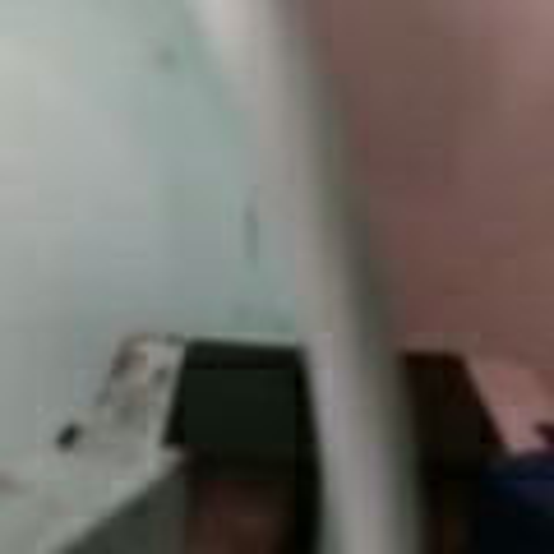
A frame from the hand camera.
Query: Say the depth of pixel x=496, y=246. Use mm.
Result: 81 mm.
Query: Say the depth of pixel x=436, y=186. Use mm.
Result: 79 mm.
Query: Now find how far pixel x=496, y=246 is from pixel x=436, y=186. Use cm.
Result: 1.0 cm.
